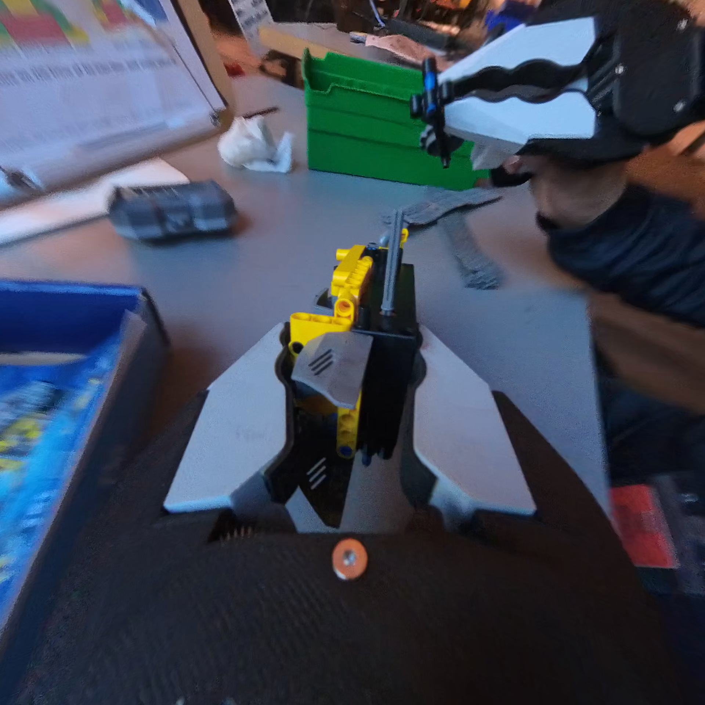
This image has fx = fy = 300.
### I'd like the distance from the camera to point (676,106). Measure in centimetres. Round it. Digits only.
18

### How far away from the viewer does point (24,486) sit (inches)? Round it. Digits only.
6

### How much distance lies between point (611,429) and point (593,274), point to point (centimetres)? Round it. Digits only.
18

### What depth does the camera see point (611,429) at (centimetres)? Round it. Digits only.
34

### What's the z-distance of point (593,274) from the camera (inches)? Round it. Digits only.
12

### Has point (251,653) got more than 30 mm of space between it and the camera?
Yes.

